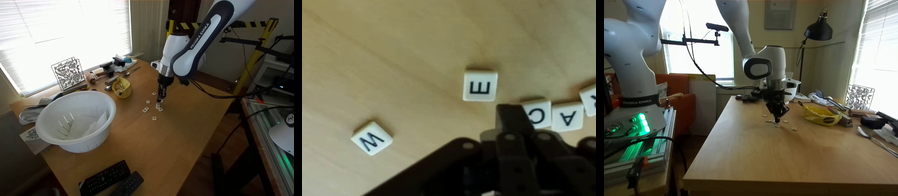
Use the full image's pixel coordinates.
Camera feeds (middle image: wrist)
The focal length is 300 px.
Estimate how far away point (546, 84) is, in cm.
17.3
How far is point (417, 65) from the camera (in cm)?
16.5
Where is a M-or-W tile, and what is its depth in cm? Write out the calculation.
Position in the image: (372, 139)
Endpoints: (361, 128), (383, 149)
Size in the image = sqrt((383 - 361)**2 + (149 - 128)**2) = 30 px
True size ~ 1.9 cm
Distance from the camera = focal length * true size / size in the image = 300 * 1.9 / 30 = 19.0 cm
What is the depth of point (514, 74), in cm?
17.0
